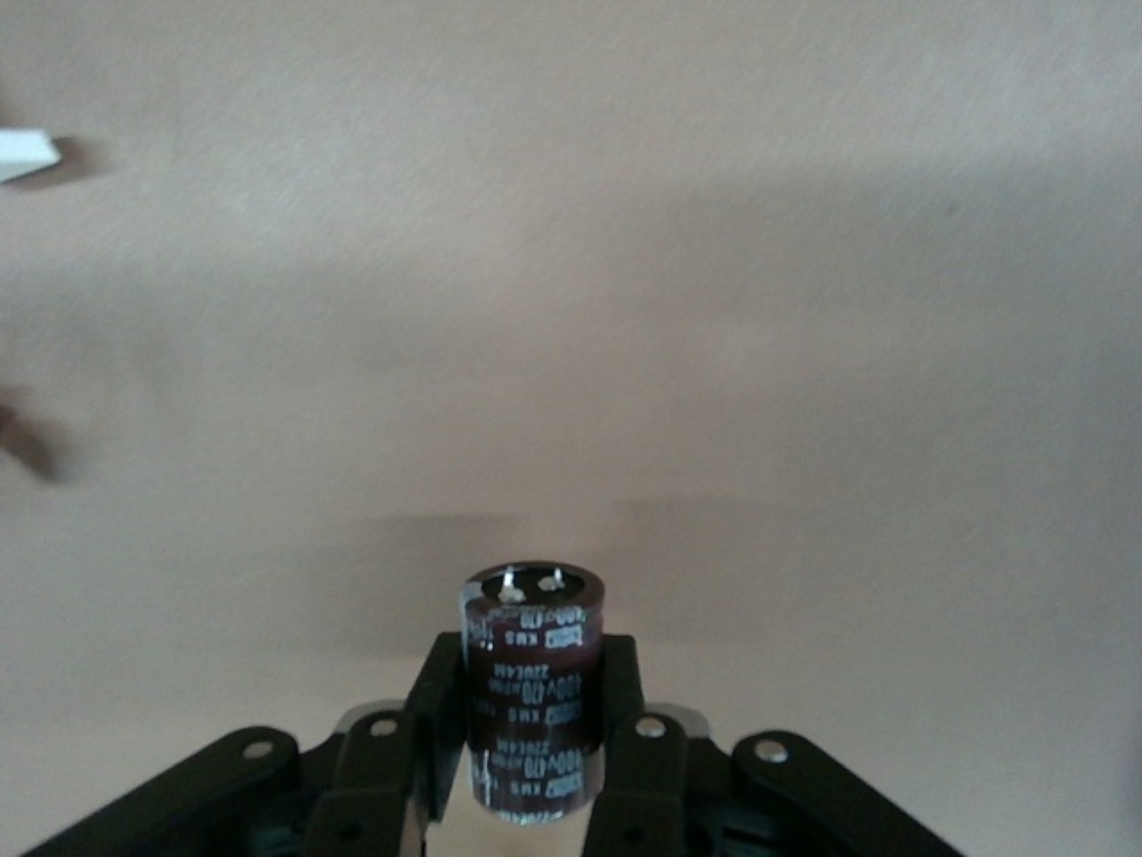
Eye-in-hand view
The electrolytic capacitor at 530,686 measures 1.0 inches across.
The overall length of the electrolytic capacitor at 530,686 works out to 2.0 inches.
